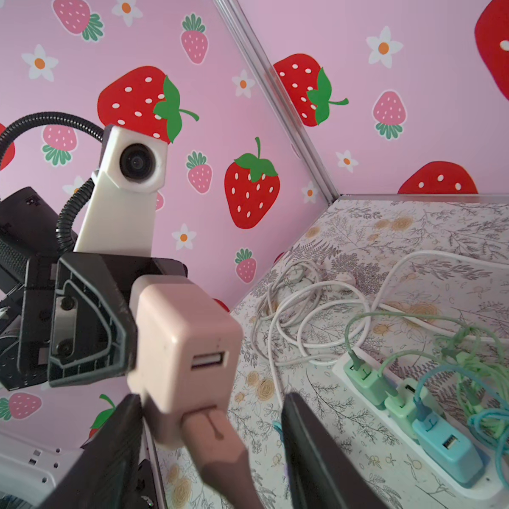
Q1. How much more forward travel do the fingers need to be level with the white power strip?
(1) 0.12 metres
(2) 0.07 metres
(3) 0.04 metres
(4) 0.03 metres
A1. (2)

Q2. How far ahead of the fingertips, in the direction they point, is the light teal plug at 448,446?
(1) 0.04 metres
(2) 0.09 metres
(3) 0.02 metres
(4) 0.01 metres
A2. (2)

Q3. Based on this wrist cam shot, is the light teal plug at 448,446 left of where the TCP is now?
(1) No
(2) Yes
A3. (1)

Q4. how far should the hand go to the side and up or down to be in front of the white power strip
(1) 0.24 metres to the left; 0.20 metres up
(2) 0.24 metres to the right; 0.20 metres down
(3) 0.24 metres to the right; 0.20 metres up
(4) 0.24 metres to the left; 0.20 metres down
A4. (2)

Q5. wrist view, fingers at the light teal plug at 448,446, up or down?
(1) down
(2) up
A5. (1)

